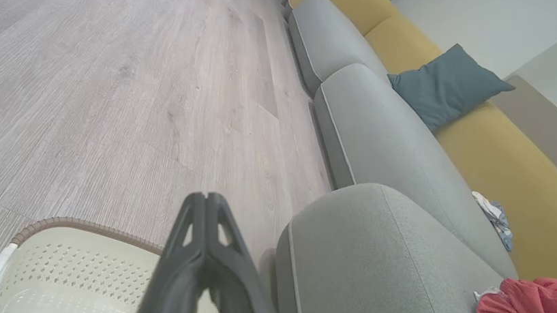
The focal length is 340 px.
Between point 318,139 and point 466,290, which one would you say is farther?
point 318,139

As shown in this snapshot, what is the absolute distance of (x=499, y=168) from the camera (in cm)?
161.5

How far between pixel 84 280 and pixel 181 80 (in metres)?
0.755

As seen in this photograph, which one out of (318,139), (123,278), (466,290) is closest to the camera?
(123,278)

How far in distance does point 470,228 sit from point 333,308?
2.256 feet

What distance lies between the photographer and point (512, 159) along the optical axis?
1.607 meters

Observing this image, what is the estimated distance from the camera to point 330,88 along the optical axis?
5.881 feet

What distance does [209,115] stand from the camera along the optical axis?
3.447 ft

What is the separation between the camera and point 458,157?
5.811 feet

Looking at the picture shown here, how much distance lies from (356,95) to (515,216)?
785 mm

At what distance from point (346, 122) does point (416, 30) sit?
4.512 ft

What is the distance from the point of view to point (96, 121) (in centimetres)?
67.5

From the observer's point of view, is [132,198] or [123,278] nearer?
[123,278]

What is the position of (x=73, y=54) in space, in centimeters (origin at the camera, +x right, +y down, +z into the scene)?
(-49.4, -25.2, 73.9)

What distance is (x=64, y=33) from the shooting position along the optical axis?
75.5 centimetres

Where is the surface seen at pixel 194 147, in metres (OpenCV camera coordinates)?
(-0.230, -0.025, 0.895)

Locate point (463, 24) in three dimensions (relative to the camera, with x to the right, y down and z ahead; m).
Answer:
(1.326, -0.957, 2.681)

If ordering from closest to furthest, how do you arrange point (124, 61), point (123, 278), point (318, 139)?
point (123, 278), point (124, 61), point (318, 139)

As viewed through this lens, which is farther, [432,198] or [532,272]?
[532,272]

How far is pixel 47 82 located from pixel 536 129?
210.1 cm

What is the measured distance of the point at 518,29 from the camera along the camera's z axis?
2.332 metres

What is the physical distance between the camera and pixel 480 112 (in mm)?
1844

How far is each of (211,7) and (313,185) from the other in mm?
1075
